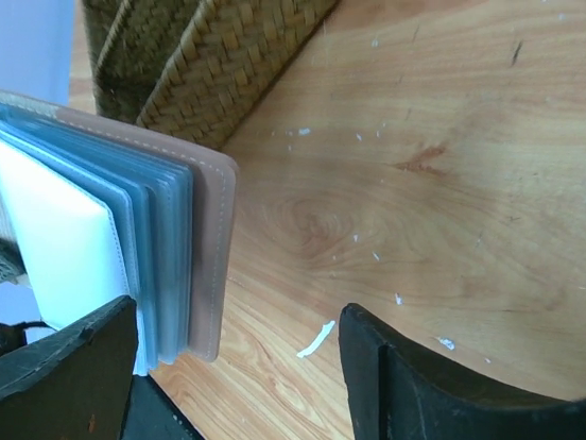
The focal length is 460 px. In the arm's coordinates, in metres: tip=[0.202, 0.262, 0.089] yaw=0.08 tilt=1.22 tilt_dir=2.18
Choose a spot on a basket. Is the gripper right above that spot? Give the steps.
Basket: pixel (189, 55)
Going straight down, the gripper lands at: (386, 300)
Error right in the picture ~ -0.065 m
Error up in the picture ~ 0.118 m
Picture right, in the arm's axes = (cos(yaw), sin(yaw)) = (cos(0.08), sin(0.08)) = (0.997, 0.080)
Picture up, in the arm's axes = (-sin(yaw), cos(yaw)) = (-0.080, 0.997)
Move = error right * picture right + error up * picture up = -0.065 * (0.997, 0.080) + 0.118 * (-0.080, 0.997) = (-0.074, 0.112) m
Goal = tip + move = (0.202, 0.262) + (-0.074, 0.112) = (0.128, 0.374) m
Length of the move = sqrt((-0.074)**2 + 0.112**2) = 0.134 m
Lined up (within 0.02 m)? 0.134 >= 0.02, so no
